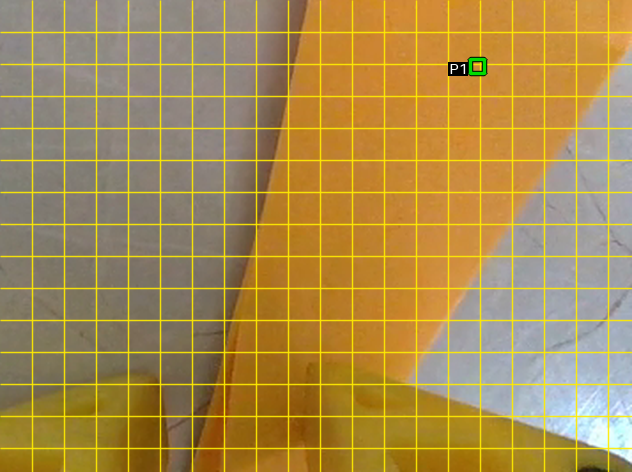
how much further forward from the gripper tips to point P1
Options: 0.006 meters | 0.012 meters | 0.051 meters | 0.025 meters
0.025 meters
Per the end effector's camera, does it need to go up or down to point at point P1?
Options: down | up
up
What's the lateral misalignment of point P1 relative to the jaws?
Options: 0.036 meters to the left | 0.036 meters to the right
0.036 meters to the right
